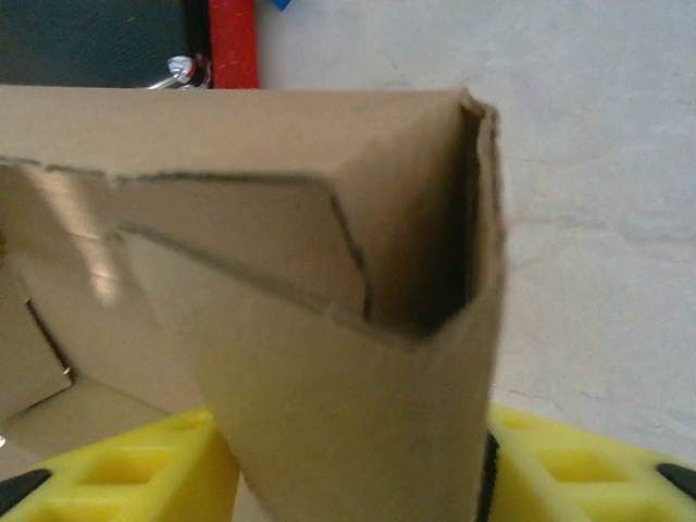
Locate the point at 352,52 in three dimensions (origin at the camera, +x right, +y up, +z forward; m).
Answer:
(0.008, 0.176, 0.357)

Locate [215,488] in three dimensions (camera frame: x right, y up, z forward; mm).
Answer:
(-23, -41, 77)

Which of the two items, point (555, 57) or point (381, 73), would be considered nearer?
point (555, 57)

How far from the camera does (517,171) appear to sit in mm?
300

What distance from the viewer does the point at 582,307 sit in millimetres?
281

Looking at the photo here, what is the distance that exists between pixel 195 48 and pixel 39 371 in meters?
0.29

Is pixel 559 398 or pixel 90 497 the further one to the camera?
pixel 559 398

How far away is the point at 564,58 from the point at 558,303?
167 millimetres

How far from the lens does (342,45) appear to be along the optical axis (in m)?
0.36

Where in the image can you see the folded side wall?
(348,413)

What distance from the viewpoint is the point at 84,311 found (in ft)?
0.58

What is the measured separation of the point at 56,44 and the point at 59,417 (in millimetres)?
402

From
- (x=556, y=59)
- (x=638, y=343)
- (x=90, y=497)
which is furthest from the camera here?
(x=556, y=59)

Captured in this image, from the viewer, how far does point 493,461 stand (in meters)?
0.07

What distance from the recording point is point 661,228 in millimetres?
263

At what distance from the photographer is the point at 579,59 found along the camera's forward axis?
28.4 cm

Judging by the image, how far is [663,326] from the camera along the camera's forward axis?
262mm

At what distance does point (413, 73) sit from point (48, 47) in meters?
0.38
